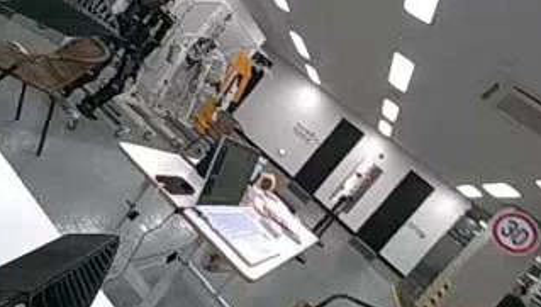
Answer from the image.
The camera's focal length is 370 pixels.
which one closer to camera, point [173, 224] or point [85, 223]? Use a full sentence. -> Weighing point [173, 224] against point [85, 223] for camera distance, the nearer is point [85, 223].
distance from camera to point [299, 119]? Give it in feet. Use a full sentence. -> From the lens, point [299, 119] is about 28.0 feet away.
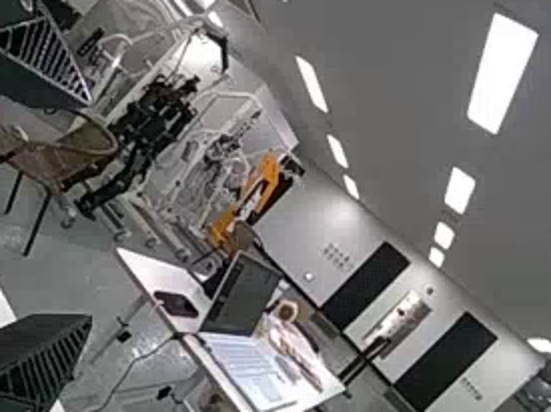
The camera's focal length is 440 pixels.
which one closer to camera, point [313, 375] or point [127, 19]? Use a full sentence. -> Weighing point [313, 375] against point [127, 19] for camera distance, the nearer is point [313, 375].
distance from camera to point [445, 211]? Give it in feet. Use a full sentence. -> From the lens, point [445, 211] is about 19.6 feet away.
